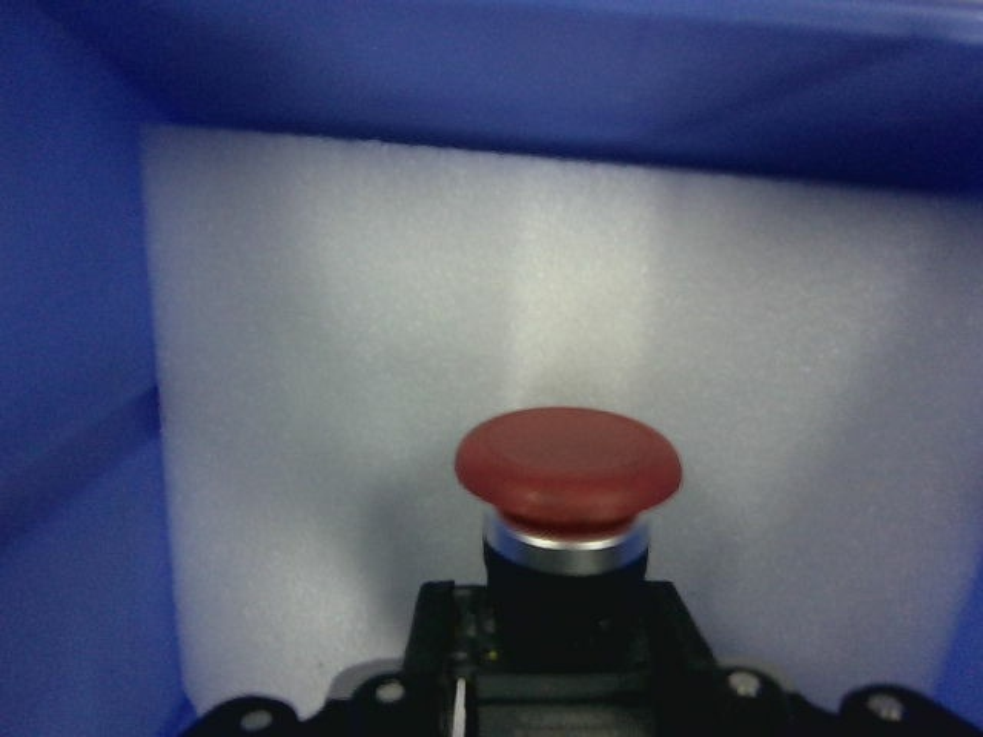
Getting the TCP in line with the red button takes 0.00 metres to the right and 0.05 metres up.
